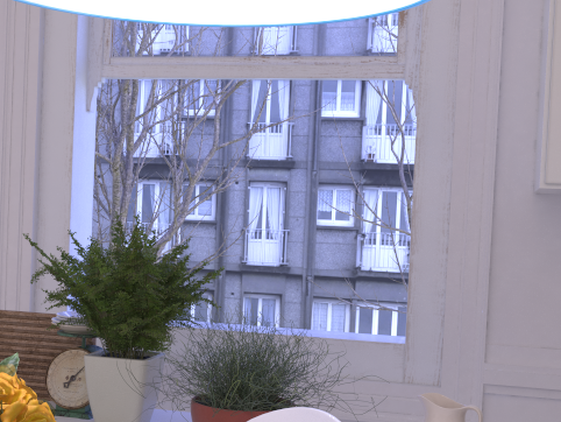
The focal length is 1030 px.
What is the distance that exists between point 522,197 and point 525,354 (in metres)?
0.42

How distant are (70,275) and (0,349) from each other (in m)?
0.54

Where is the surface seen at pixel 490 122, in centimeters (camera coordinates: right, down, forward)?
(56, -23, 283)

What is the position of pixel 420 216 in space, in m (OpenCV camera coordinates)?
(0.39, 0.02, 2.91)

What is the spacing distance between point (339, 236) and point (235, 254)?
2.14ft

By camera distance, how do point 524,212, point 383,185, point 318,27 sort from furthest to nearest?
point 383,185 > point 318,27 > point 524,212

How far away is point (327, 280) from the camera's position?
6292 mm

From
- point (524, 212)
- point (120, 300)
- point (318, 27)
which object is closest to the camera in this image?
point (120, 300)

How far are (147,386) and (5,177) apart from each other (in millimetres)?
1001

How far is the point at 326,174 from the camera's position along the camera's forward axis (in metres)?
6.30

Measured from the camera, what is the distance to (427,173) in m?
2.90

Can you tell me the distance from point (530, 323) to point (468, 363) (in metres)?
0.19

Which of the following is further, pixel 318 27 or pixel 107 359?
pixel 318 27

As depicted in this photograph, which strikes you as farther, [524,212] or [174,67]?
[174,67]

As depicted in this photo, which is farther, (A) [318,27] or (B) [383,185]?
(B) [383,185]

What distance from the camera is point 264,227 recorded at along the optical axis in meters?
6.37

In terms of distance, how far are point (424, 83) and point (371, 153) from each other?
132 inches

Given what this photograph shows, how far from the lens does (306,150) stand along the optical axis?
20.8 feet

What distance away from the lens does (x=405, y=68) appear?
9.89 ft

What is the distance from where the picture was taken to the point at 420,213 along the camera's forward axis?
291 centimetres

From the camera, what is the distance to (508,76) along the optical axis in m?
2.83

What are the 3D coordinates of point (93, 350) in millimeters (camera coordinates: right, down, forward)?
(-482, 359, 2625)

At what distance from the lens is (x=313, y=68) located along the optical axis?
10.1 ft
